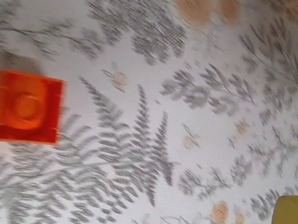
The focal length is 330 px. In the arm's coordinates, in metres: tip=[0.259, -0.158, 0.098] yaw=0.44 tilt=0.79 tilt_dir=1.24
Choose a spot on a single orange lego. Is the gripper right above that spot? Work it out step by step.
Single orange lego: pixel (24, 106)
Spot straight below the gripper: (9, 173)
Error right in the picture ≈ 0.002 m
Error up in the picture ≈ 0.032 m
Picture right, in the arm's axes = (cos(yaw), sin(yaw)) = (cos(0.44), sin(0.44)) = (0.905, 0.426)
Picture up, in the arm's axes = (-sin(yaw), cos(yaw)) = (-0.426, 0.905)
Move = error right × picture right + error up × picture up = 0.002 × (0.905, 0.426) + 0.032 × (-0.426, 0.905) = (-0.012, 0.030) m
Goal = tip + move = (0.259, -0.158) + (-0.012, 0.030) = (0.247, -0.128) m
Distance to move = √((-0.012)² + 0.030²) = 0.032 m
Lined up (within 0.02 m)? 0.032 ≥ 0.02, so no
